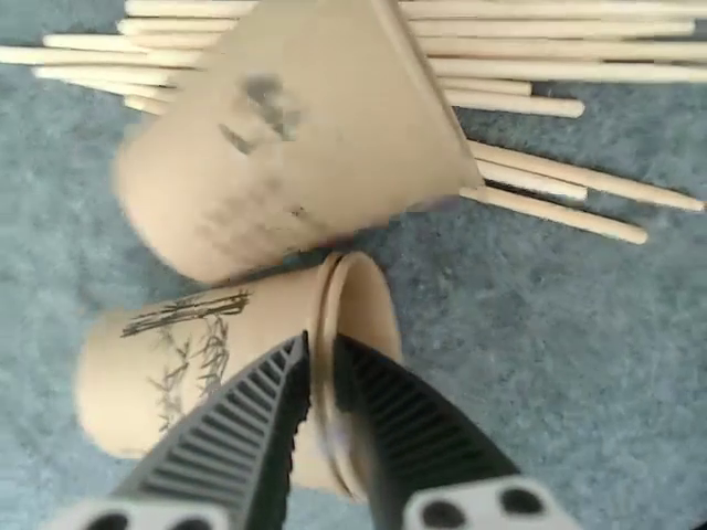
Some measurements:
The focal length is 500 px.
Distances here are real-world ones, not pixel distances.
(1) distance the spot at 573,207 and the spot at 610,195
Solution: Just about 1.3 cm.
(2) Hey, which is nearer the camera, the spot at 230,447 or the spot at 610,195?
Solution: It's the spot at 230,447.
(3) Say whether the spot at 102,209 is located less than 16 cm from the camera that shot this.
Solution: No.
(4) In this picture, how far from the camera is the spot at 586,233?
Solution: It's roughly 18.5 cm from the lens.
